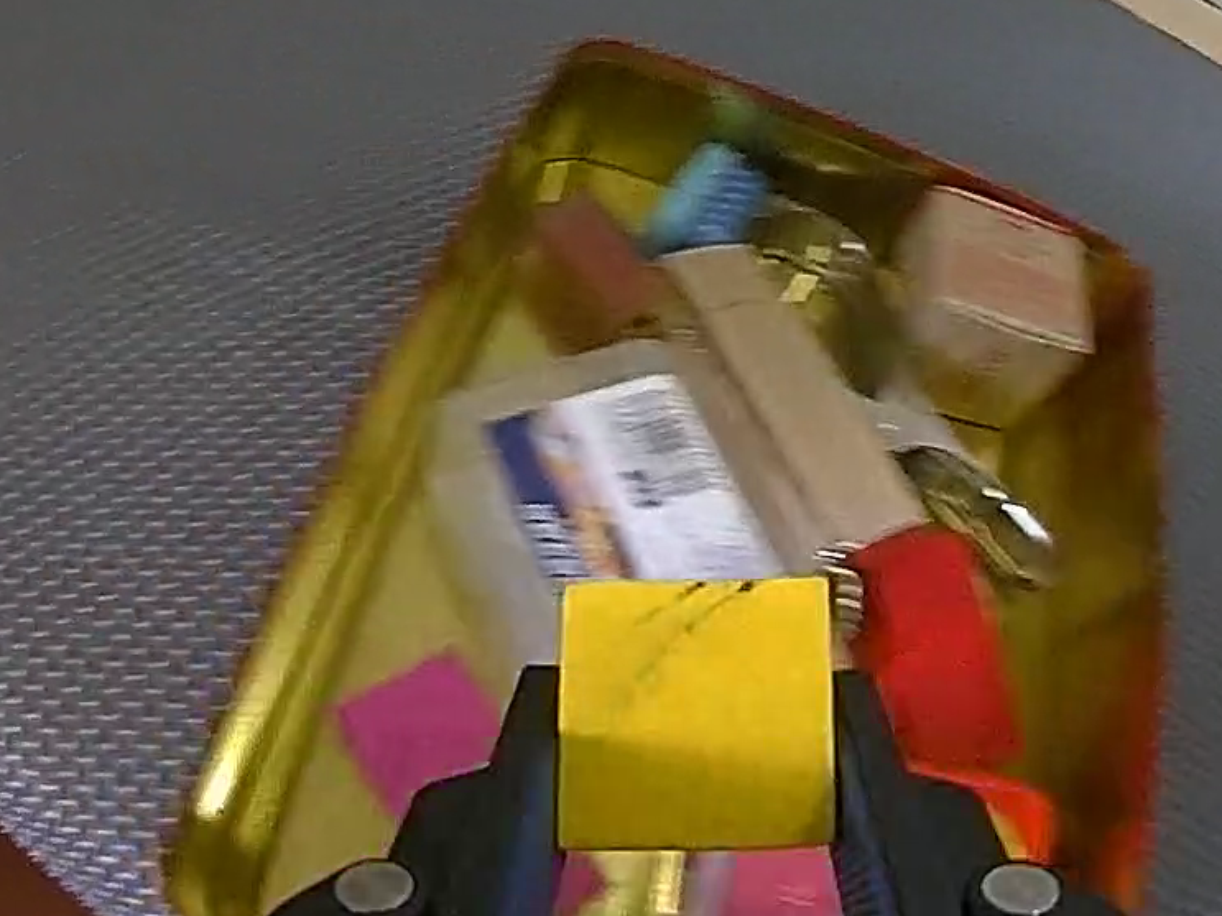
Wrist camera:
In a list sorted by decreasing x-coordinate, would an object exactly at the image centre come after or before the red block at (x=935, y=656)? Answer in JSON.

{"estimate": "after"}

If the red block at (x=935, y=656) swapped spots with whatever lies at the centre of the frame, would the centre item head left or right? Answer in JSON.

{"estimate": "right"}

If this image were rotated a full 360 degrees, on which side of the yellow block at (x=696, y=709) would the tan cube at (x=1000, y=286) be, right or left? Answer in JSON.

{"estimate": "right"}

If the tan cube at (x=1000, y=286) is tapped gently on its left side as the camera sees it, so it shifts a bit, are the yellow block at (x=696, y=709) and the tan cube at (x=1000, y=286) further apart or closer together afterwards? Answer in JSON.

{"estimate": "further apart"}

